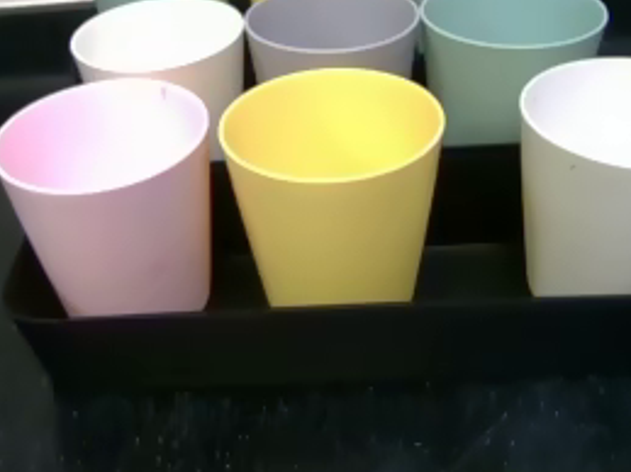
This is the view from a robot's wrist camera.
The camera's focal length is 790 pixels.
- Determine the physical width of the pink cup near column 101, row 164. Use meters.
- Roughly 0.071 m.
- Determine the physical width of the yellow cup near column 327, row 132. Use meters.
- Roughly 0.071 m.
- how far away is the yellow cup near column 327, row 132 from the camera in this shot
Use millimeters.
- Close to 338 mm.
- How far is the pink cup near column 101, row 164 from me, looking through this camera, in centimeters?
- Roughly 33.5 cm.
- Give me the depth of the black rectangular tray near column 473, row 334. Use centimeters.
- 28.6 cm, roughly.
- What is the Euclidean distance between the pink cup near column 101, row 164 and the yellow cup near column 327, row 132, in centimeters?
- Looks like 9.7 cm.
